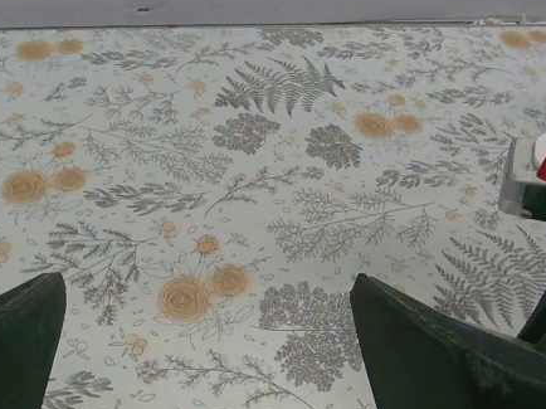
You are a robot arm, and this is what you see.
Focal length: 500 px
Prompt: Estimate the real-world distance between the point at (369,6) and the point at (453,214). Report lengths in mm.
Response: 341

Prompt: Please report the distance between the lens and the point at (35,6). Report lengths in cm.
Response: 57.4

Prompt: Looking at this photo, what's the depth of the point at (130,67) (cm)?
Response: 54.5

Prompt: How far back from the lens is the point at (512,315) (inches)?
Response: 16.9

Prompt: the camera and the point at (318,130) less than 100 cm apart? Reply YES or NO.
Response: YES

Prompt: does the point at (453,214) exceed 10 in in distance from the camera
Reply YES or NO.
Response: YES

